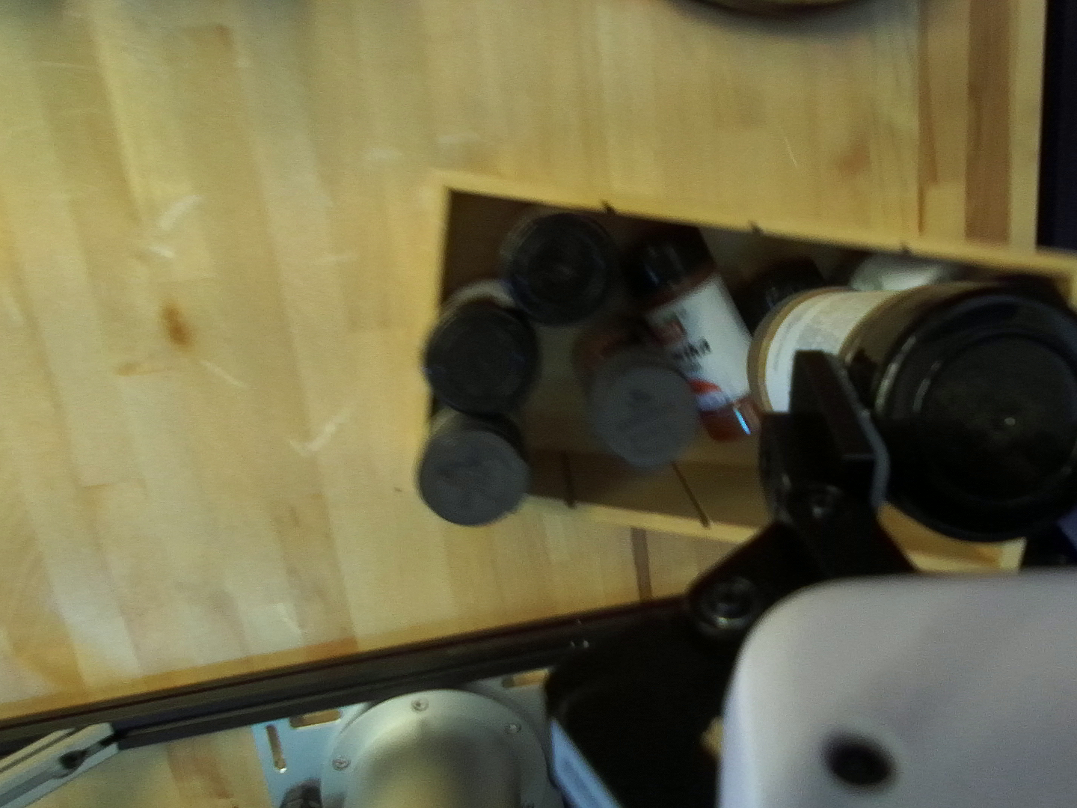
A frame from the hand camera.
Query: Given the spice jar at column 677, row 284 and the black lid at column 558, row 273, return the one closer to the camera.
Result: The black lid.
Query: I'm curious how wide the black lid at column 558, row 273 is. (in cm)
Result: 4.2 centimeters.
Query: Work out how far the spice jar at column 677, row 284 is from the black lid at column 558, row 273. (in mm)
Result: 92 millimeters.
